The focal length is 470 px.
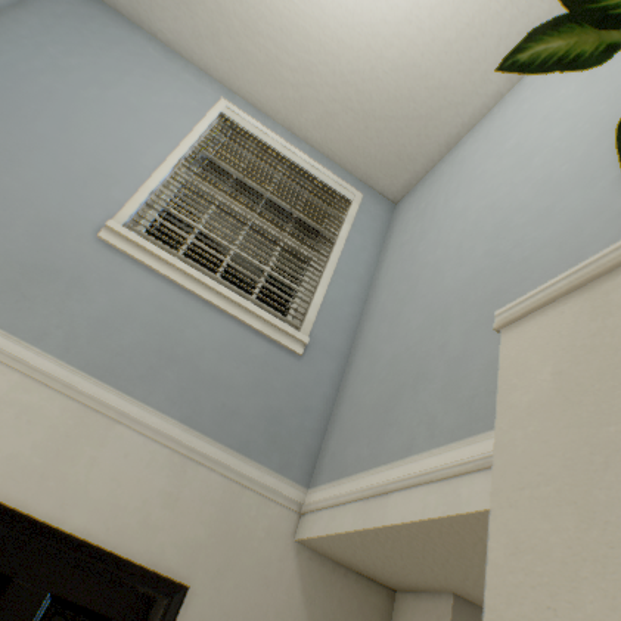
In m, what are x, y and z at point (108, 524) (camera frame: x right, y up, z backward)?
(-0.83, -0.88, -1.99)

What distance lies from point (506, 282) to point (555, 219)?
0.30 metres

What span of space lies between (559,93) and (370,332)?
1605 mm

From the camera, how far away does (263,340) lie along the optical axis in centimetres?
273

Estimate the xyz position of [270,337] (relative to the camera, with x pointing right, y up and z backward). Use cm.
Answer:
(-23, -15, -275)

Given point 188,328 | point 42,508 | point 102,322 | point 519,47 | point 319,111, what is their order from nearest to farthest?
point 519,47 → point 42,508 → point 102,322 → point 188,328 → point 319,111

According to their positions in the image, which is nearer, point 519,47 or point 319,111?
point 519,47

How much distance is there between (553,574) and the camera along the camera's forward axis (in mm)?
604

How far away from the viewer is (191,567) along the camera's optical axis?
81.4 inches

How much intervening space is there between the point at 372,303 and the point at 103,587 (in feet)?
6.81

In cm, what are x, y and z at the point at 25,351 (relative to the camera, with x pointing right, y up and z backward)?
(-127, -18, -212)

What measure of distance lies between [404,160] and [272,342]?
1.84 m

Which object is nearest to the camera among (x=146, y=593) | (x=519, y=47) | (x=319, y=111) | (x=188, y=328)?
(x=519, y=47)

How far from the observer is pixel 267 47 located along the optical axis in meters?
3.24

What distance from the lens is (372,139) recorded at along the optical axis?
3.52 m

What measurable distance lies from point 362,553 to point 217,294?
1.50 m

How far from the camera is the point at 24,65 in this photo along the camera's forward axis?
2.78 meters

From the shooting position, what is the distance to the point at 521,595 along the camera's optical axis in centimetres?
63

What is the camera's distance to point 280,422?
256 cm

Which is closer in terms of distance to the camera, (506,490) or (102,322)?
(506,490)

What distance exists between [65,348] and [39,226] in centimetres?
68

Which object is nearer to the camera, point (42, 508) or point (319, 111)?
point (42, 508)

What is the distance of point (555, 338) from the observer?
82 centimetres
